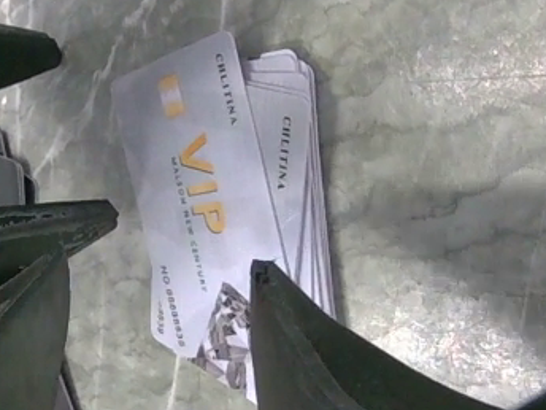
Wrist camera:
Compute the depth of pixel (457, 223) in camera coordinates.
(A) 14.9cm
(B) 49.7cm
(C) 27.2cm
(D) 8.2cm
(A) 14.9cm

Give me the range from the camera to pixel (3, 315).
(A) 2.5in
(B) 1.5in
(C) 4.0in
(C) 4.0in

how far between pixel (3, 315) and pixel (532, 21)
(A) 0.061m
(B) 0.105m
(B) 0.105m

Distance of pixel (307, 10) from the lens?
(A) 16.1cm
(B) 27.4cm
(A) 16.1cm

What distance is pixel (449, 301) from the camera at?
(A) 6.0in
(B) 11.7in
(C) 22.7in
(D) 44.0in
(A) 6.0in

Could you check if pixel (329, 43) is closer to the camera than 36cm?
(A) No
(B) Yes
(B) Yes

